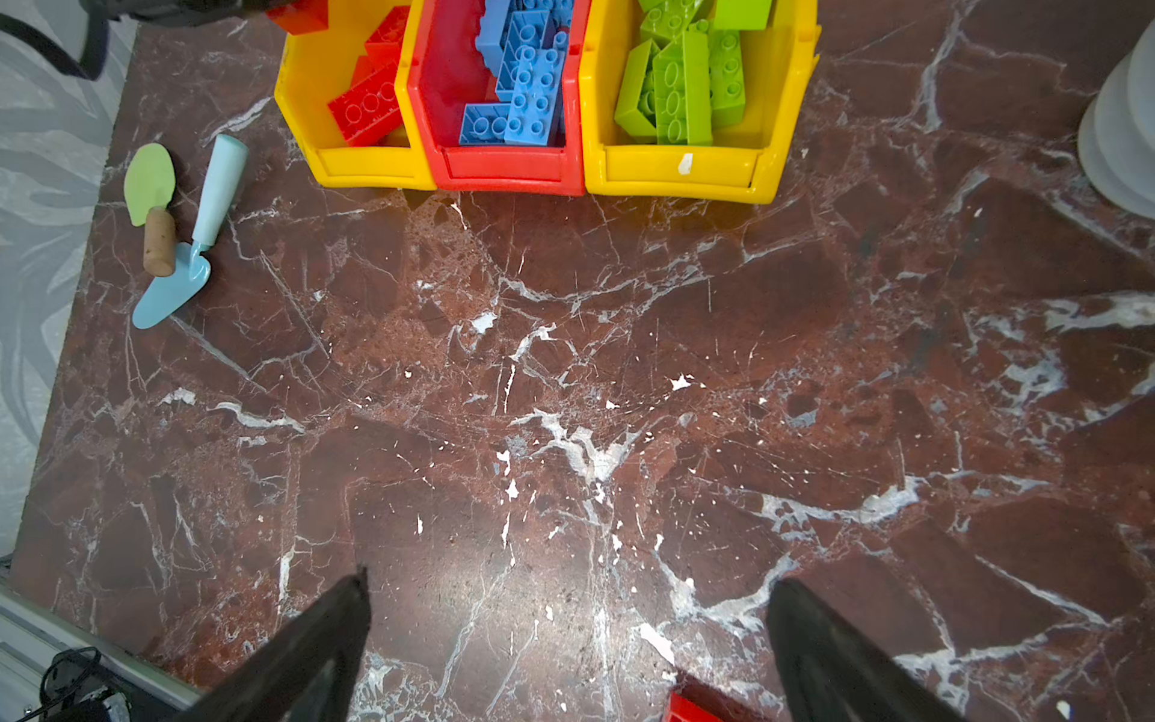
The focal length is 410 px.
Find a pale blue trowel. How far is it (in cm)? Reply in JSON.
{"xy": [170, 289], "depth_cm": 41.0}
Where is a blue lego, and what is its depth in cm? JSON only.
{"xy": [487, 116], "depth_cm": 32.1}
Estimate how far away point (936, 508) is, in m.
0.23
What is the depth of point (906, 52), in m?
0.26
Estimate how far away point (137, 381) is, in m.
0.43
